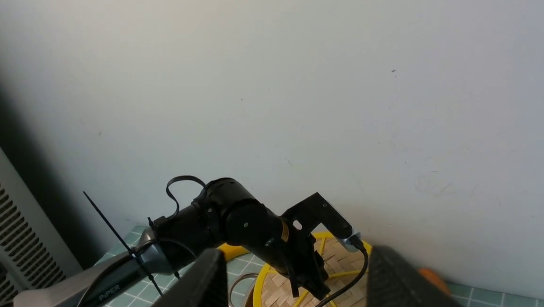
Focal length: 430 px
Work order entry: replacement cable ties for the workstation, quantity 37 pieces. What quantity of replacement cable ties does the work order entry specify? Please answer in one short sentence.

The work order entry specifies 37 pieces.

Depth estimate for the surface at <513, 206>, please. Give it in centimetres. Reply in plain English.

From where the picture was taken, the surface at <513, 206> is about 61.8 cm away.

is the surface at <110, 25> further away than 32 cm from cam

yes

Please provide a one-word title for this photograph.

Robotics

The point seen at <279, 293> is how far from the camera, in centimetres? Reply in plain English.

The depth of the point seen at <279, 293> is 71.3 cm.

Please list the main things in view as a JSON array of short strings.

["black robotic mechanism", "black cable", "yellow-rimmed woven basket", "pale wall", "tiled surface", "slatted panel"]

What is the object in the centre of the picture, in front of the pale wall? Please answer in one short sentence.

It is a black robotic arm or gripper mechanism with a cable attached.

